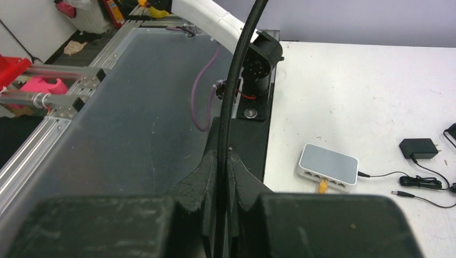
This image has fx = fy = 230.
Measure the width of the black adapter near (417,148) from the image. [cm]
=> 3.9
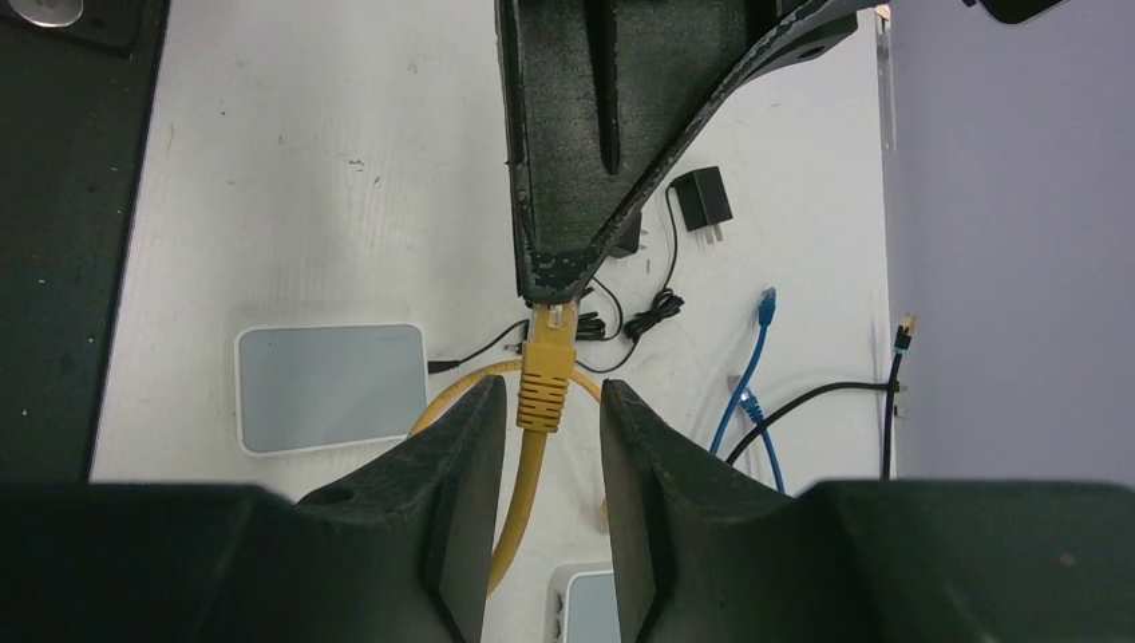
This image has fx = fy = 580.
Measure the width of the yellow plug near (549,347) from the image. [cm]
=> 1.3
